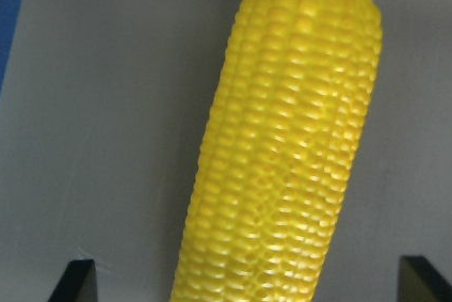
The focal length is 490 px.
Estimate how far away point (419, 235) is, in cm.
19.2
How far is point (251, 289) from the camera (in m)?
0.148
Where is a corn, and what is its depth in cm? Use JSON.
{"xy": [304, 45], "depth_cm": 15.0}
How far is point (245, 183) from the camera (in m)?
0.151
